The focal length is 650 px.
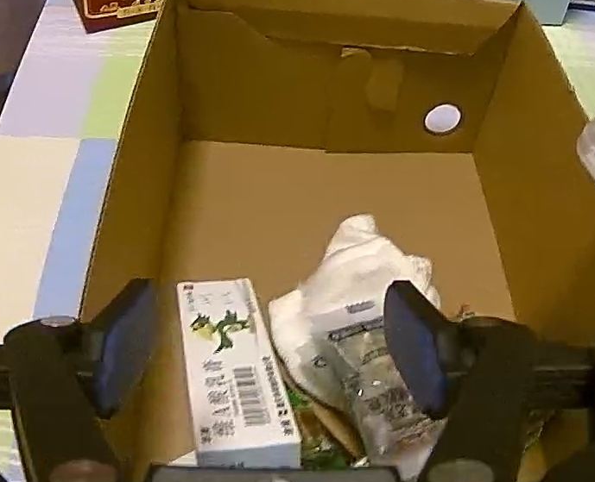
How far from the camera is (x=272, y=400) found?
9.92 inches

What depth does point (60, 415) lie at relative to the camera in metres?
0.075

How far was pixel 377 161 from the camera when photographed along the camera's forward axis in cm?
43.7

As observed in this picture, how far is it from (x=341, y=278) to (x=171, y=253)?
0.114 metres

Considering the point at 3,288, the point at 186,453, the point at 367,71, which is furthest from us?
the point at 367,71

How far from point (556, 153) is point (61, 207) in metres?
0.298

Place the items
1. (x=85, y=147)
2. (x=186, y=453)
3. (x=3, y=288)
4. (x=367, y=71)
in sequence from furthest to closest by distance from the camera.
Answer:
(x=85, y=147), (x=367, y=71), (x=3, y=288), (x=186, y=453)

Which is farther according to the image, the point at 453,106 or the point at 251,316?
the point at 453,106

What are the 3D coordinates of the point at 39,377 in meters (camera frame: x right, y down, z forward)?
(-0.035, 0.020, 0.083)

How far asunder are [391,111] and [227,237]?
135 millimetres

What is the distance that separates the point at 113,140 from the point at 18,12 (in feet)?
4.266

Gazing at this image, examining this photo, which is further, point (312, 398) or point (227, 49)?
point (227, 49)

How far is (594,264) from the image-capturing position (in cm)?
27.9

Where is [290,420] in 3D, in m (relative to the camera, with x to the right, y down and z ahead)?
(-0.002, 0.070, 0.242)

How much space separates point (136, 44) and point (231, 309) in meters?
0.286

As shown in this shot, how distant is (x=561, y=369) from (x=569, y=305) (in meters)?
0.234

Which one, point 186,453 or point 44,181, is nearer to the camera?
point 186,453

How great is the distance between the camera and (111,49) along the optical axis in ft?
1.610

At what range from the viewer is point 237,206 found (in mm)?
402

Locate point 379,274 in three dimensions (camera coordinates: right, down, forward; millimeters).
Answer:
(39, 17, 307)

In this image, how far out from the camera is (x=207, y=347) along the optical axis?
0.283 m

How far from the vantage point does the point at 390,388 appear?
10.81 inches

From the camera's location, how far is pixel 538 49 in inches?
13.13
